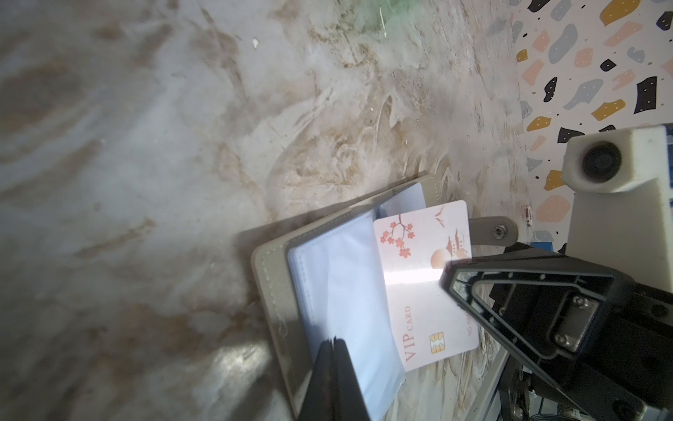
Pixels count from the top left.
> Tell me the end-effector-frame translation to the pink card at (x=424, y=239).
right by 0.052 m, up by 0.021 m, forward by 0.050 m
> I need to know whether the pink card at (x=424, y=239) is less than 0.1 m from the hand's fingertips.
yes
